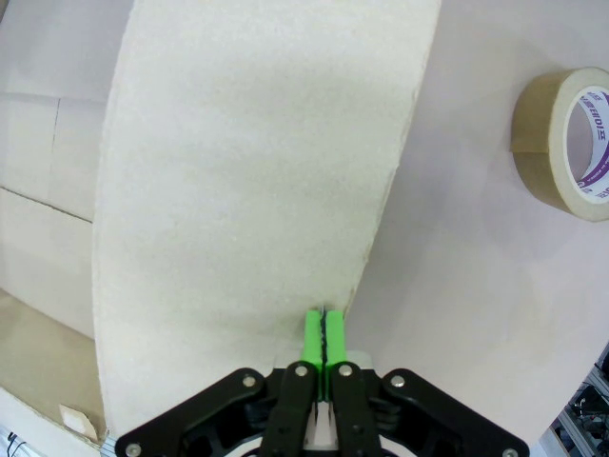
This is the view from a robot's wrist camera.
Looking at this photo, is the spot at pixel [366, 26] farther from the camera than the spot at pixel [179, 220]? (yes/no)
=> No.
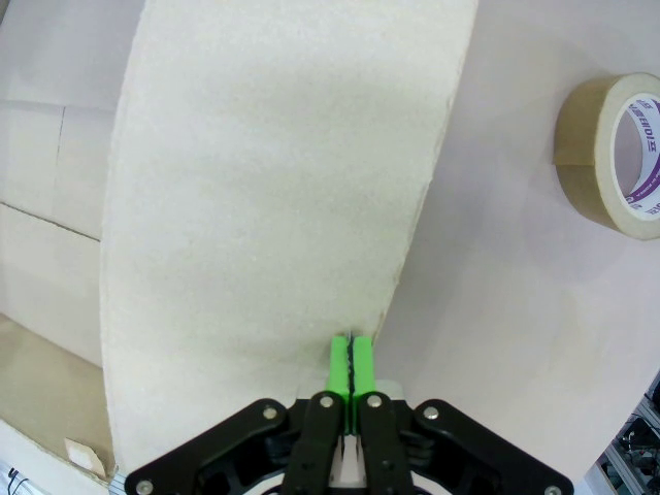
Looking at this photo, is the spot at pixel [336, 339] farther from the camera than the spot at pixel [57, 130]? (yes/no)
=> No.
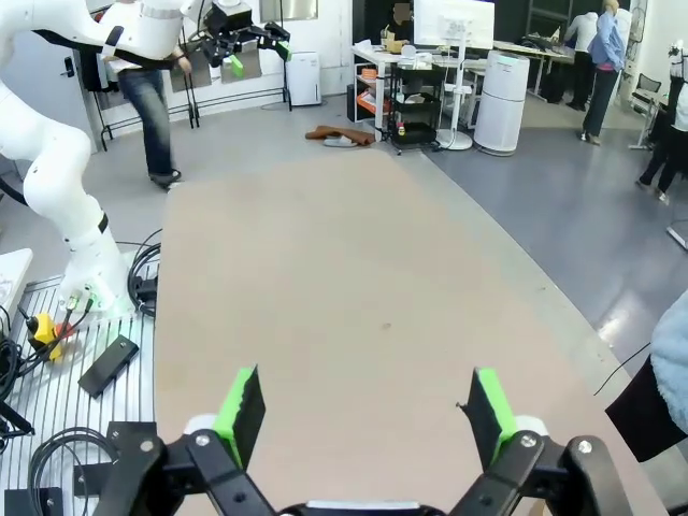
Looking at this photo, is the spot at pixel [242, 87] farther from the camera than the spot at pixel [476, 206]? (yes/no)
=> Yes.
